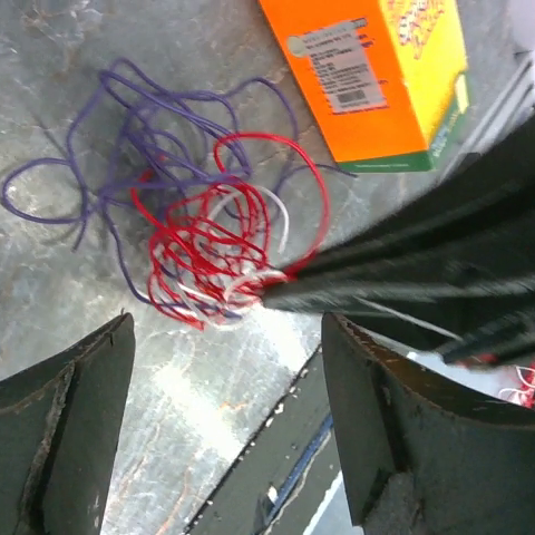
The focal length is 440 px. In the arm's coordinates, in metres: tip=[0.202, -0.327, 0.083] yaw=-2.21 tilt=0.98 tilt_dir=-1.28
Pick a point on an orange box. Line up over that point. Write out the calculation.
Orange box: pixel (378, 66)
Spot straight below the gripper: (121, 294)
Gap right in the picture ≈ 0.117 m
Gap up in the picture ≈ 0.111 m
Picture right, in the arm's axes = (cos(yaw), sin(yaw)) = (cos(-2.21), sin(-2.21)) = (-0.597, -0.803)
Picture up, in the arm's axes = (-sin(yaw), cos(yaw)) = (0.803, -0.597)
Move = gap right * picture right + gap up * picture up = 0.117 * (-0.597, -0.803) + 0.111 * (0.803, -0.597) = (0.019, -0.160) m
Goal = tip + move = (0.202, -0.327) + (0.019, -0.160) = (0.221, -0.487) m
Length of the move = sqrt(0.019^2 + (-0.160)^2) = 0.161 m
Lined up before moving (within 0.02 m)? 0.161 >= 0.02, so no
